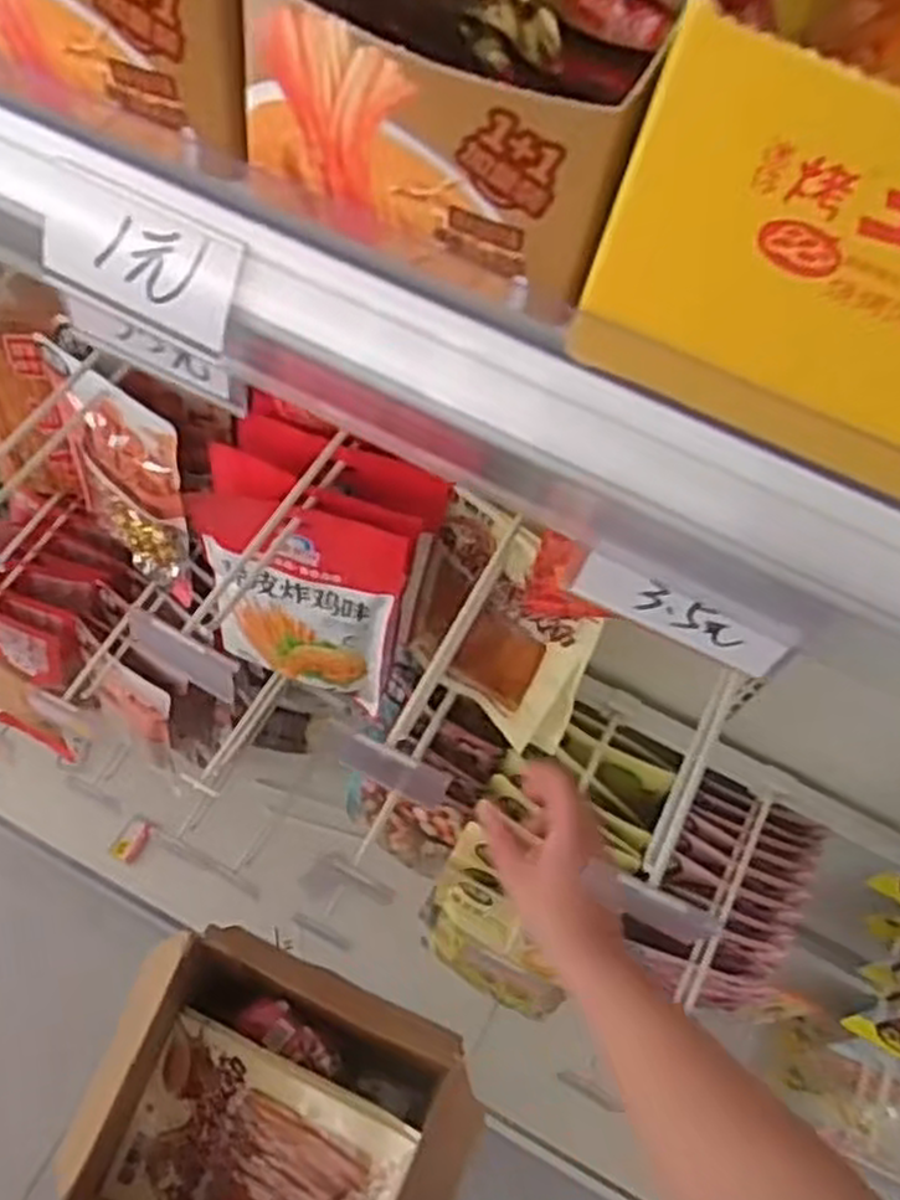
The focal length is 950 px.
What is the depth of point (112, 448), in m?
0.83
